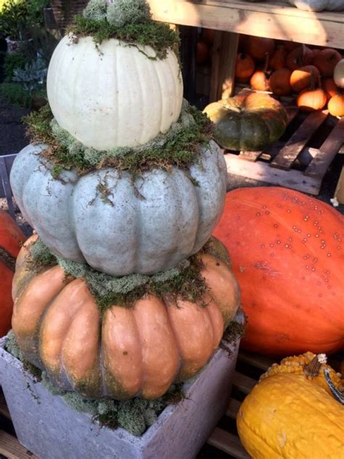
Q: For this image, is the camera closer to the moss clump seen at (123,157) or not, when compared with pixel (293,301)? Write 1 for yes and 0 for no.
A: 1
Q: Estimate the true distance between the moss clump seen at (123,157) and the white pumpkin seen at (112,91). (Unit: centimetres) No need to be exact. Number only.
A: 10
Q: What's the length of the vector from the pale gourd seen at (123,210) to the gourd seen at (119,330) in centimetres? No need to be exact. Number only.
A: 21
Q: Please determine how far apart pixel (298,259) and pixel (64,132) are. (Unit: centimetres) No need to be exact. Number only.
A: 63
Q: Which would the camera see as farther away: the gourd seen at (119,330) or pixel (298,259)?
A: pixel (298,259)
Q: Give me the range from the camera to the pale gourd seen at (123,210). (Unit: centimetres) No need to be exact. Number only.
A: 104
